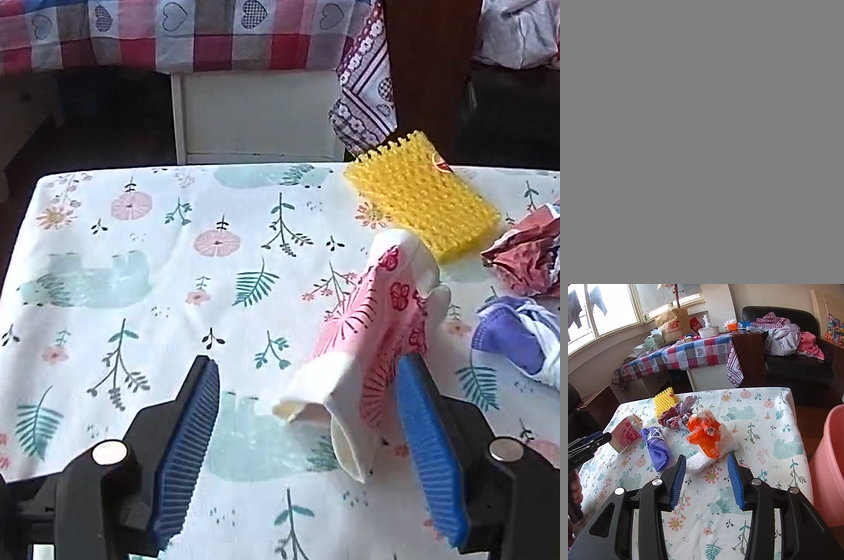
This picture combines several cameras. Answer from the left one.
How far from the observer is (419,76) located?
0.792 metres

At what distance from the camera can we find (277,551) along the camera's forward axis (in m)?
0.132

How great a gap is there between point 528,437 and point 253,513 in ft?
0.370

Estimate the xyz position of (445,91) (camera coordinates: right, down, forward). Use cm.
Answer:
(32.6, -37.2, 81.1)

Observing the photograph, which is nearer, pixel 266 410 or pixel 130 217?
pixel 266 410

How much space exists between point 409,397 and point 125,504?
0.070 meters

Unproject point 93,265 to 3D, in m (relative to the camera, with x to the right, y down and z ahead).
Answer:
(-0.095, -0.007, 0.220)

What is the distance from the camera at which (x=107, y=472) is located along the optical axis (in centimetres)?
7.2

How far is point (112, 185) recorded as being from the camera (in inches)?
10.07

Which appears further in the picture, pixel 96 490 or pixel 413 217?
pixel 413 217

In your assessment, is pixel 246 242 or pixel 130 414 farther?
pixel 246 242

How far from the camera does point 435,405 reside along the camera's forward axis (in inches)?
3.63

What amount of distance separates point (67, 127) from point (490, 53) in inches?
50.17

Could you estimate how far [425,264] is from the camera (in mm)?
171

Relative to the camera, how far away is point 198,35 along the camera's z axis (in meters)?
0.777

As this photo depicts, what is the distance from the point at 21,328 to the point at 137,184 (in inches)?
4.40

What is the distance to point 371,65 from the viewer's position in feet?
2.565

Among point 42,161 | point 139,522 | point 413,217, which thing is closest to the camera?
point 139,522

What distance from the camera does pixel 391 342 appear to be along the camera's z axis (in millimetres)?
159

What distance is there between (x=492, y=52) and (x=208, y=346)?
96.6cm

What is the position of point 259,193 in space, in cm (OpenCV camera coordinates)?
(-1.2, -4.9, 25.8)

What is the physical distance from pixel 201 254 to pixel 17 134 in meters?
1.174

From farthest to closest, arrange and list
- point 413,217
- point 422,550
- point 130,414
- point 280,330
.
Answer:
1. point 413,217
2. point 280,330
3. point 130,414
4. point 422,550
